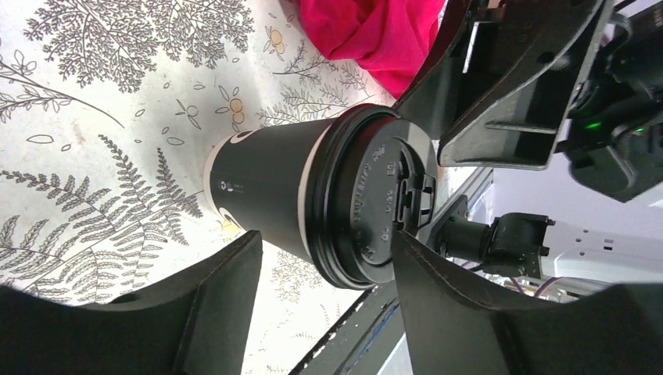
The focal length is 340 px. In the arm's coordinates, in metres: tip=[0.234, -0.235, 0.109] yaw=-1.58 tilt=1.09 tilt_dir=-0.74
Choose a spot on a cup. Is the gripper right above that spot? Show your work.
Cup: pixel (269, 188)
Spot straight below the gripper: (328, 233)
Offset right in the picture ≈ -0.011 m
Offset up in the picture ≈ 0.019 m
Picture right, in the arm's axes = (cos(yaw), sin(yaw)) = (cos(-1.58), sin(-1.58)) = (-0.009, -1.000)
Picture up, in the arm's axes = (-sin(yaw), cos(yaw)) = (1.000, -0.009)
Move = offset right × picture right + offset up × picture up = -0.011 × (-0.009, -1.000) + 0.019 × (1.000, -0.009) = (0.019, 0.011) m
New position = tip + move = (0.234, -0.235) + (0.019, 0.011) = (0.253, -0.224) m
Length of the move = √(0.019² + 0.011²) = 0.022 m
Lined up (within 0.02 m)? 0.022 ≥ 0.02, so no
